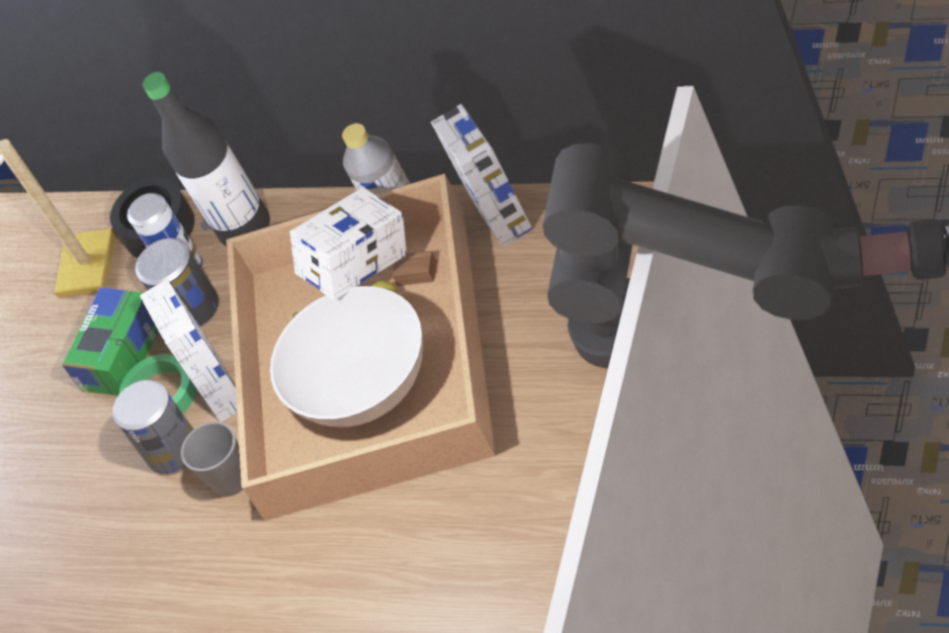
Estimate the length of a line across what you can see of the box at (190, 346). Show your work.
Physical size ≈ 19.6 cm
Opposite edges: (152, 289), (235, 413)
Apparent size = √((235 − 152)² + (413 − 289)²) = 149 px
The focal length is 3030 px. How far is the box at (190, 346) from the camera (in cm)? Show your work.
Distance = focal length × physical size / apparent size = 3030 × 19.6 / 149 = 398.6 cm
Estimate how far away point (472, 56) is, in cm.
424.2
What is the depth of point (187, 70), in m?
4.426
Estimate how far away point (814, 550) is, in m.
4.165
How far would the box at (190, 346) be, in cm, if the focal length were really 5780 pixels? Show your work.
Distance = focal length × physical size / apparent size = 5780 × 19.6 / 149 = 760.3 cm
